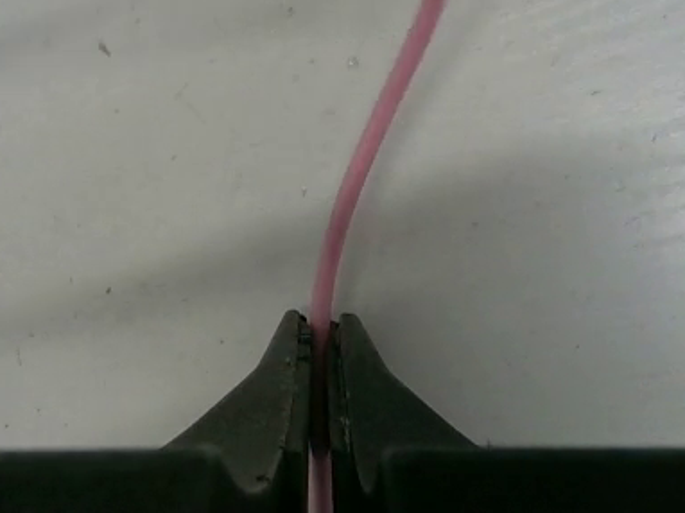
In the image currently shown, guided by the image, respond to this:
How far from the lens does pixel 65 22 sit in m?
0.179

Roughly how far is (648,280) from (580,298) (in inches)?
0.52

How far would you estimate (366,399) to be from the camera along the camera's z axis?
97mm

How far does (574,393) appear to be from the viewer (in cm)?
14.3

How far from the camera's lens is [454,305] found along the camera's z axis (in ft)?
0.492

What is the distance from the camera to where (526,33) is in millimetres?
144

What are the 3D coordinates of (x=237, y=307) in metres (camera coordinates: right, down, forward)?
(-0.025, 0.012, 0.165)

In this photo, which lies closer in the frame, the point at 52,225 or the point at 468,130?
the point at 468,130

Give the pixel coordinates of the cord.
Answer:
(375, 142)

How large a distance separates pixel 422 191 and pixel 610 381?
54 mm

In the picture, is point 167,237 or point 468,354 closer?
point 468,354

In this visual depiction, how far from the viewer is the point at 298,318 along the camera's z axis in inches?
5.56

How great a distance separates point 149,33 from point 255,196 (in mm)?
51

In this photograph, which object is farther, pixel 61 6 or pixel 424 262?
pixel 61 6

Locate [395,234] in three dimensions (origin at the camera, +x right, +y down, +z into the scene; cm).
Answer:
(1.1, -0.5, 15.4)

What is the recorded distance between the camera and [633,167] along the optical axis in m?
0.139

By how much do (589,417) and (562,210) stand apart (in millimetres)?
41

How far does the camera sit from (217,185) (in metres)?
0.167
